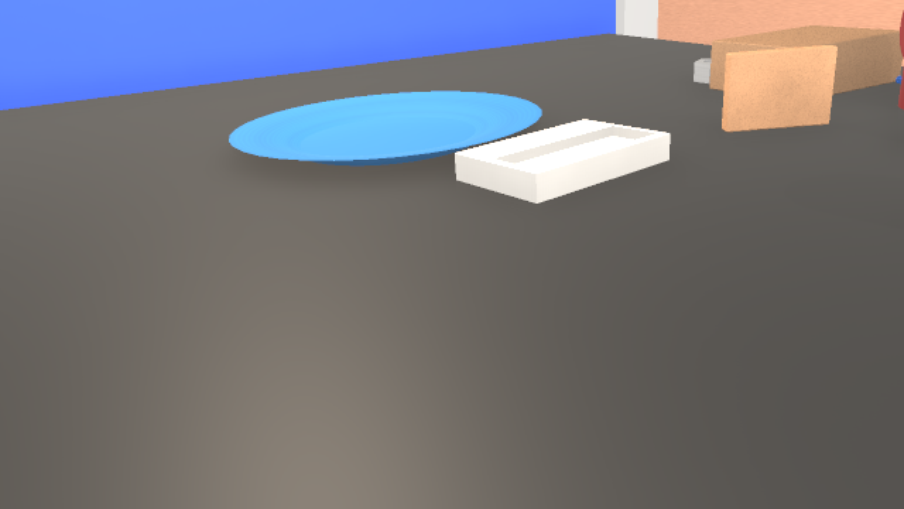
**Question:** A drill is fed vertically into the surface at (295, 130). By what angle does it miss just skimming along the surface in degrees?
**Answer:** 71

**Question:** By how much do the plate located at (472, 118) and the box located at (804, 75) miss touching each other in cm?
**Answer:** 11.9

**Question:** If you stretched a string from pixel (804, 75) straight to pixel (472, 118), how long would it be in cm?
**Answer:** 22.7

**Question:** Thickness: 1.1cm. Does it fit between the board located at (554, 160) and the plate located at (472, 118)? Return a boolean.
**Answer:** False

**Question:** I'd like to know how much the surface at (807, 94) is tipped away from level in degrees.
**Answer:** 90

